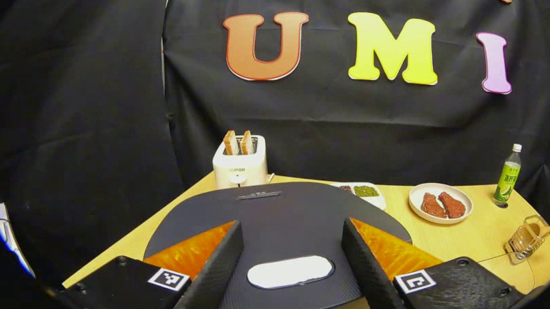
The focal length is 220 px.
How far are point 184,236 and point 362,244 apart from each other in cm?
12.8

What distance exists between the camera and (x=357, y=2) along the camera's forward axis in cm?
55.9

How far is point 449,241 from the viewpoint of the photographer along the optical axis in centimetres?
33.1

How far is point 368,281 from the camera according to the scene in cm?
8.4

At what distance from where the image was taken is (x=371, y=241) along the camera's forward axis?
0.108m

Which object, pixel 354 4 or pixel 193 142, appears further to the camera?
pixel 193 142

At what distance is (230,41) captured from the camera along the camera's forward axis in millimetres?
699

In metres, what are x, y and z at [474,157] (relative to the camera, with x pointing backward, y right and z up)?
(-0.622, 0.824, -0.040)

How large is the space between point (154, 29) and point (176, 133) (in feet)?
1.683

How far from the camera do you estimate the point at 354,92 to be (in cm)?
69.5

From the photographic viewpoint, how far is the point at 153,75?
71.4 centimetres

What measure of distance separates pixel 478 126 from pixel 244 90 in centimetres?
95.7

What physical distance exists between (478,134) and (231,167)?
924 millimetres

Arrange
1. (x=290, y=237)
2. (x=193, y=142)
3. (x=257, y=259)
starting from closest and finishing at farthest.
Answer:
(x=257, y=259)
(x=290, y=237)
(x=193, y=142)

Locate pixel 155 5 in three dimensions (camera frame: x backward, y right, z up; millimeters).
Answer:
(-584, -529, 662)

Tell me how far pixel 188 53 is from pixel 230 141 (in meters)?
0.497

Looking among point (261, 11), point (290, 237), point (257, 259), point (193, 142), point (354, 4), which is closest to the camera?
point (257, 259)

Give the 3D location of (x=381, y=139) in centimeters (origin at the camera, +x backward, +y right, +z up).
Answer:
(-72.7, 38.8, 5.9)

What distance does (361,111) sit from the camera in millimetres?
712

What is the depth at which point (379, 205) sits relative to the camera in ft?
1.672

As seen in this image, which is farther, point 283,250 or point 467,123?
point 467,123

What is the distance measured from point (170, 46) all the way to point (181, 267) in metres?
0.920

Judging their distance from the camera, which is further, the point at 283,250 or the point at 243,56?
the point at 243,56
